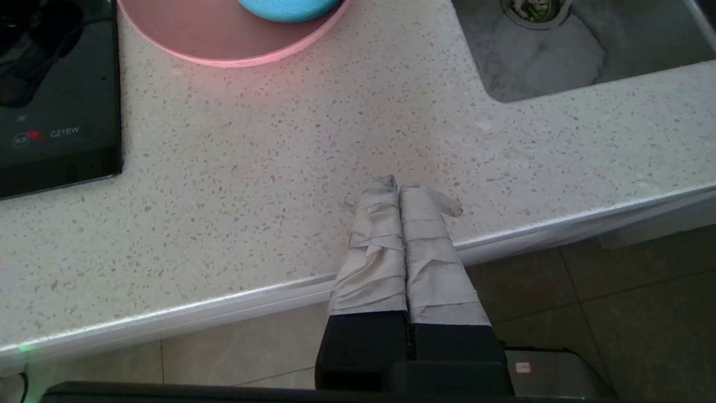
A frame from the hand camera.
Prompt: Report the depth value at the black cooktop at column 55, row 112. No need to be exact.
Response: 11 inches

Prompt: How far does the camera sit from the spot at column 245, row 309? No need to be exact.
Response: 12 inches

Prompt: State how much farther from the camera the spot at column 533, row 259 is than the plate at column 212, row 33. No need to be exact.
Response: 35 inches

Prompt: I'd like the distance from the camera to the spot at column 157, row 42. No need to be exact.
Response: 11 inches

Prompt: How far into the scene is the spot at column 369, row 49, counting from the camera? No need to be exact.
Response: 12 inches

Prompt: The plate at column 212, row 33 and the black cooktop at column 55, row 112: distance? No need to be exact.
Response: 6 inches

